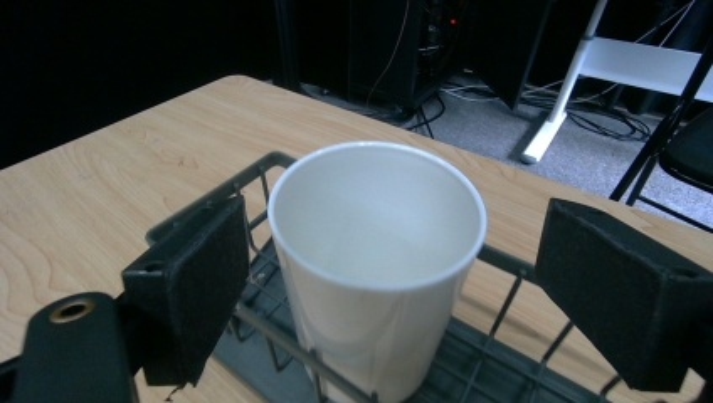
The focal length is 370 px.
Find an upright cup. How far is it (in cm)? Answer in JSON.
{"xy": [379, 252], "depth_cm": 17.4}
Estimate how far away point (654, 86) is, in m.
1.362
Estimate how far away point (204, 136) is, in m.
0.431
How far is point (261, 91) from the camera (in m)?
0.523
